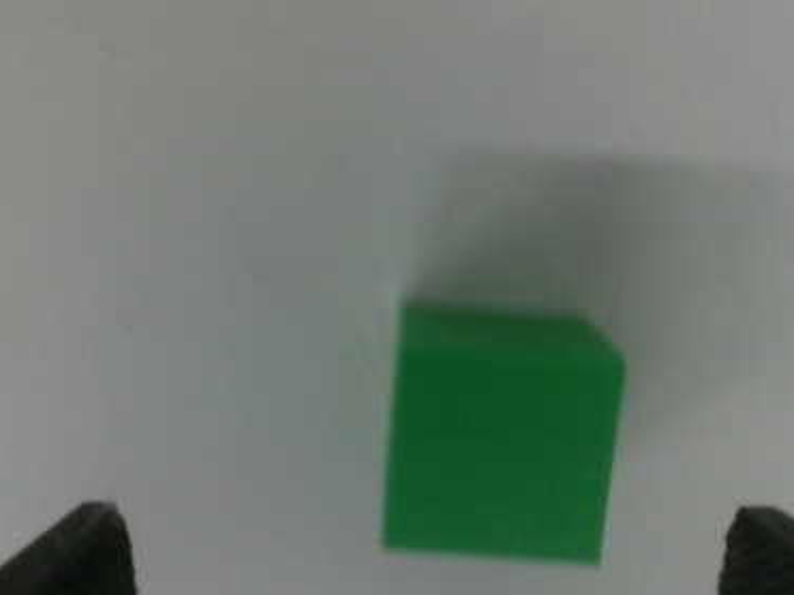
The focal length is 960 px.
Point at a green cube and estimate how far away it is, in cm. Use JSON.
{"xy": [504, 433], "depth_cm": 19.6}
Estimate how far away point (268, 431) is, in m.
0.25
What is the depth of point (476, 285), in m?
0.24
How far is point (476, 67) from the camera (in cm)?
23.4
